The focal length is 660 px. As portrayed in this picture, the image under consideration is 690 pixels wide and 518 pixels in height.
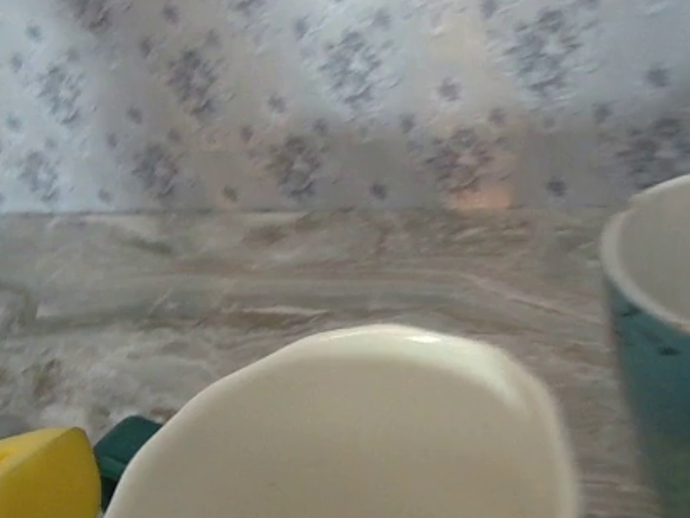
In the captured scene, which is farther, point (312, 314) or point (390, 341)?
point (312, 314)

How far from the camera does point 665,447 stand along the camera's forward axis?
0.562ft

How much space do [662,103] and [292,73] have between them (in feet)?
0.725

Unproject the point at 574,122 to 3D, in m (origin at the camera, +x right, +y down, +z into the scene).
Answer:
(0.131, -0.078, 0.361)

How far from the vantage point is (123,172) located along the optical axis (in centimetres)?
51.3

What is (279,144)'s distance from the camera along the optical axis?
0.446m

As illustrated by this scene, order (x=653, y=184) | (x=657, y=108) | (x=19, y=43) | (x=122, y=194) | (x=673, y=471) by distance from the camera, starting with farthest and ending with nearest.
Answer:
(x=122, y=194) → (x=19, y=43) → (x=653, y=184) → (x=657, y=108) → (x=673, y=471)

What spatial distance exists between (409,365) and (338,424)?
18mm

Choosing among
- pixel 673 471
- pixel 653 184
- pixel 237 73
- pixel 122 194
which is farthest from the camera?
pixel 122 194

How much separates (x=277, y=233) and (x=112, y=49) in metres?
0.169

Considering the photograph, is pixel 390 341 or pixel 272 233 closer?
pixel 390 341

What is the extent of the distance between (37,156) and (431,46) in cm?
33.8

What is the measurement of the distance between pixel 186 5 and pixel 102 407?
9.58 inches

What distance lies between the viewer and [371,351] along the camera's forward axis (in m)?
0.144

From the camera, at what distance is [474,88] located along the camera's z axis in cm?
37.3

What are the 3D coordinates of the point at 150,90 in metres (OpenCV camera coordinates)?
(-0.133, -0.117, 0.462)

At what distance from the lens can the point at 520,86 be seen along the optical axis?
36.2cm

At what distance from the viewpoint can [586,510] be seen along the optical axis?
22.4 centimetres

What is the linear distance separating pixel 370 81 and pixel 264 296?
0.143 meters

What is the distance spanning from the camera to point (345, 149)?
1.407 ft

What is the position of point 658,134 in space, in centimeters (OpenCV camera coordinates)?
(17.5, -6.9, 34.7)

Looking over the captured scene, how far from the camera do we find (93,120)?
0.496 metres

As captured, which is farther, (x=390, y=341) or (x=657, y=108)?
(x=657, y=108)
